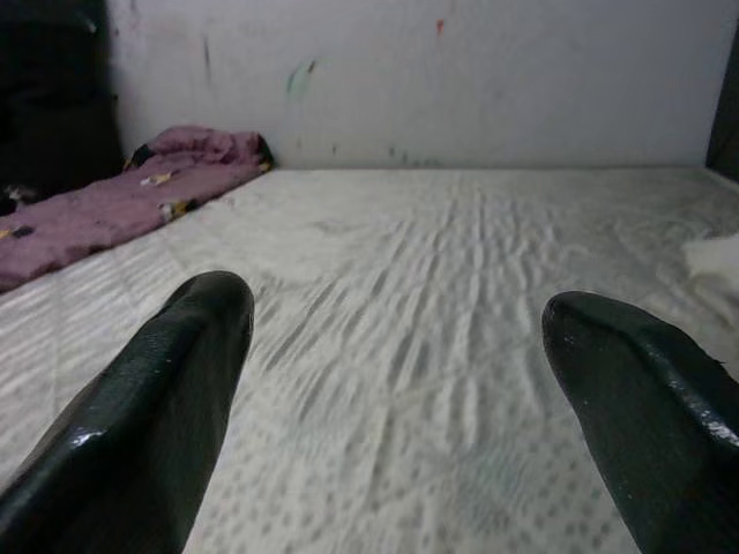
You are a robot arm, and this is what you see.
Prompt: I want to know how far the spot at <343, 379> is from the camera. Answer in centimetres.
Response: 48.3 centimetres.

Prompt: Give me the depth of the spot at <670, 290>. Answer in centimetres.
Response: 63.3 centimetres.

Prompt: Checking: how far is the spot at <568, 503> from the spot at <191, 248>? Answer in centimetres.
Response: 75.9 centimetres.

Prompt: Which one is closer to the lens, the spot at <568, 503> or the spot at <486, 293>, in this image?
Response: The spot at <568, 503>.

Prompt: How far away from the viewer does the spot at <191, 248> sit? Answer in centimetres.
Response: 88.2 centimetres.

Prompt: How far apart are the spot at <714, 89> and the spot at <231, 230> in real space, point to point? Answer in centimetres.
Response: 119.6 centimetres.

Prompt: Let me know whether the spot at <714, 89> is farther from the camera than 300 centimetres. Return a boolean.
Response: False

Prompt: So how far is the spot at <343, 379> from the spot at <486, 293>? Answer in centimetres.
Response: 26.0 centimetres.

